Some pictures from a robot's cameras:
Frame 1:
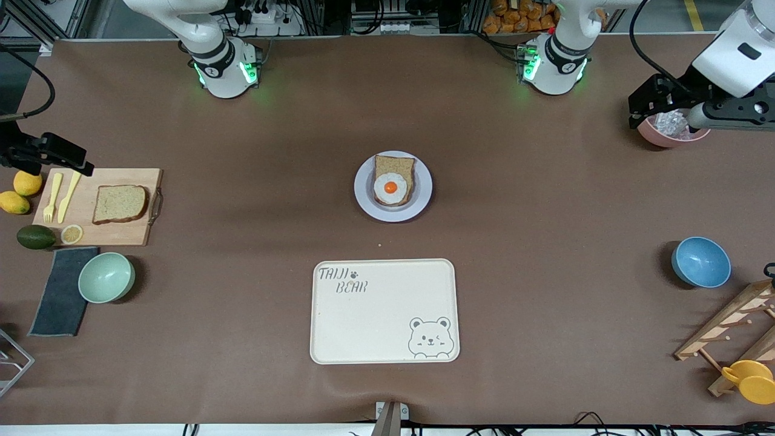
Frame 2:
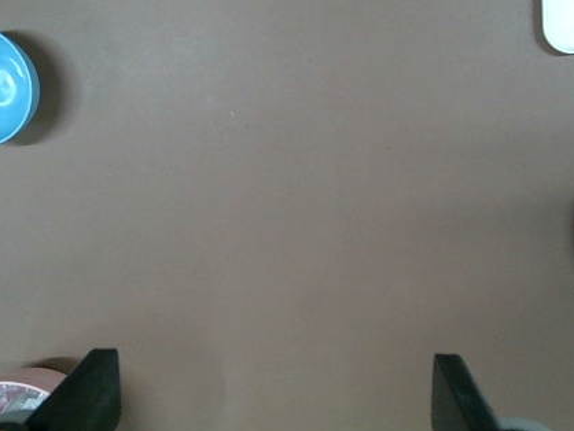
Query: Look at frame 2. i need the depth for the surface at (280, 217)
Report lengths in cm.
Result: 65.7 cm
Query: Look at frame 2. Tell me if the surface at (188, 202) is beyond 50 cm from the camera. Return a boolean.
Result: true
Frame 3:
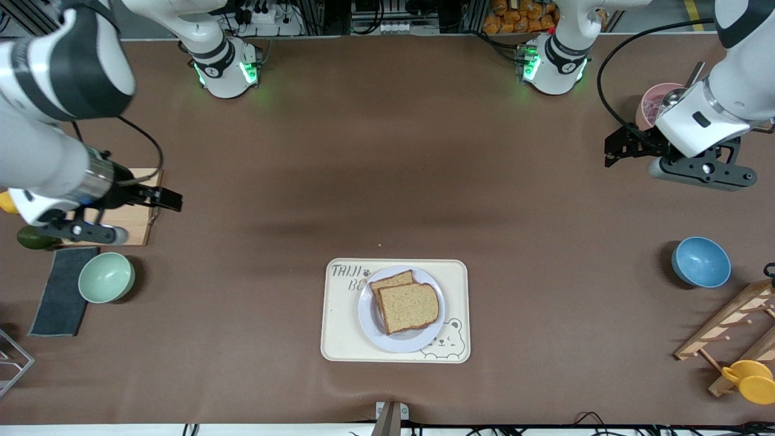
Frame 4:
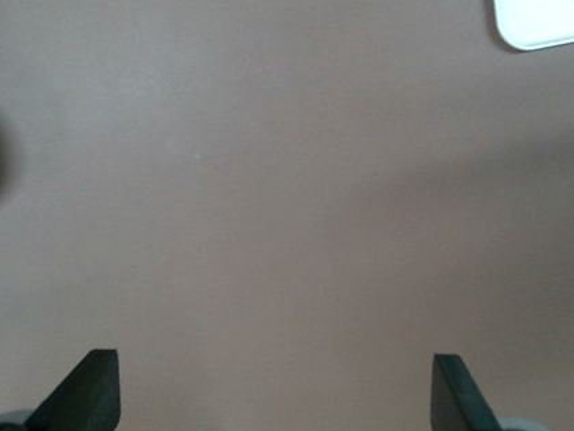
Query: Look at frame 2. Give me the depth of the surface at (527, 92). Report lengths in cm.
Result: 60.2 cm
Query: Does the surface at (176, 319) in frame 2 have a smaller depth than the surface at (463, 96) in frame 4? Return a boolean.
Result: false
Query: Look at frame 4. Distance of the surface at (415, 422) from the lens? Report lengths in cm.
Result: 63.7 cm
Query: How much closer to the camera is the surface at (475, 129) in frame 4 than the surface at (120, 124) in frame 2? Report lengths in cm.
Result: 9.2 cm
